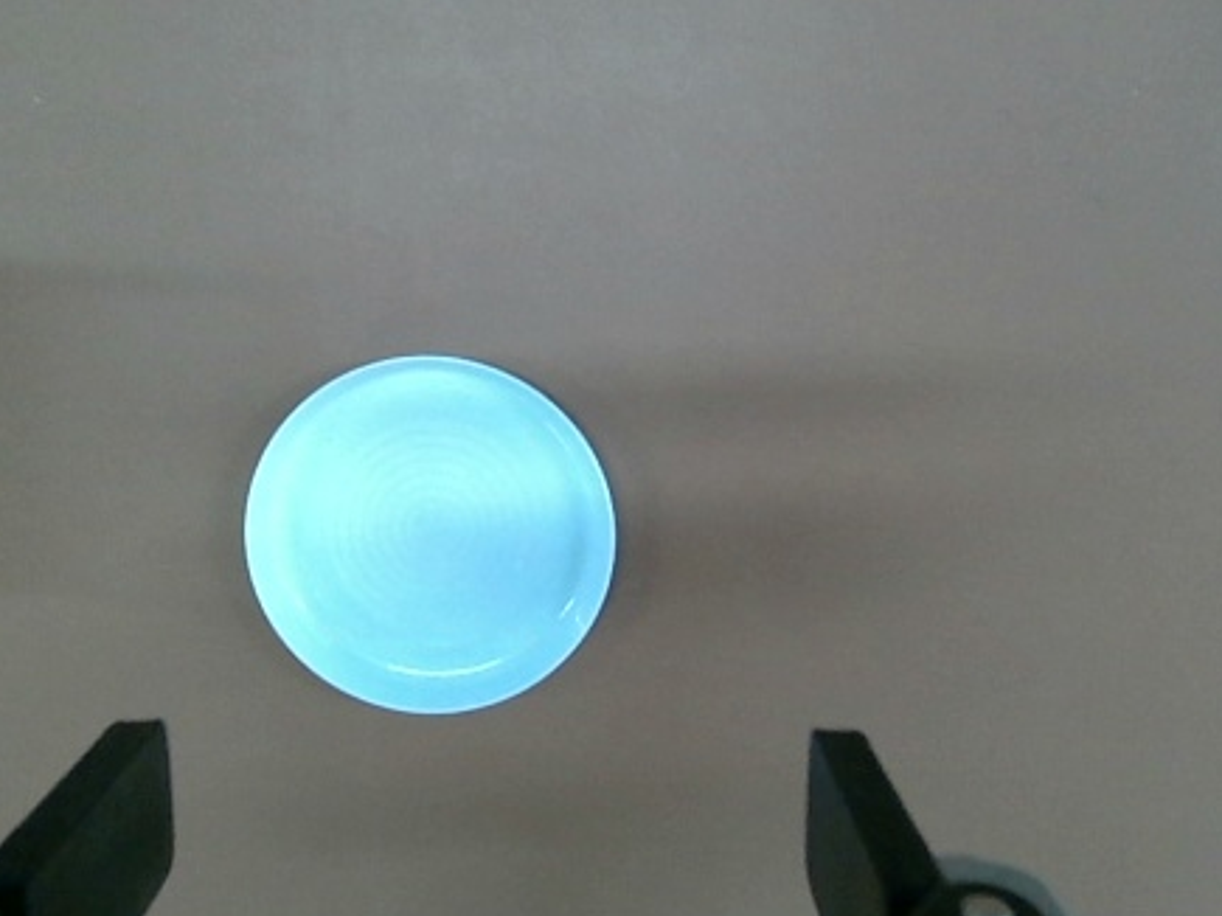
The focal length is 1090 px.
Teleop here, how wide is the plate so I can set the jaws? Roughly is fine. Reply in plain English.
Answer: The plate is roughly 187mm across.
